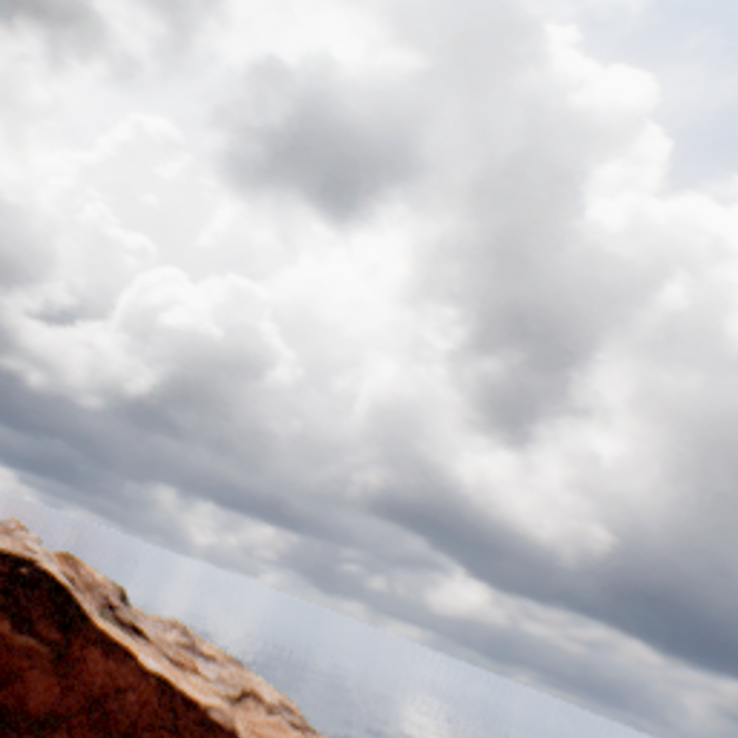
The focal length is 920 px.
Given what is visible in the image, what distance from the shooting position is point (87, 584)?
2368 inches

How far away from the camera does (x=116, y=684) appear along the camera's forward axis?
4281cm

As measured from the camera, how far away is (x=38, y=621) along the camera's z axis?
42.7m

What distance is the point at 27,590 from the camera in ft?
141

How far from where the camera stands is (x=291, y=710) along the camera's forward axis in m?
67.9

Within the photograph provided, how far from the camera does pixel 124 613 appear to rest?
6188cm
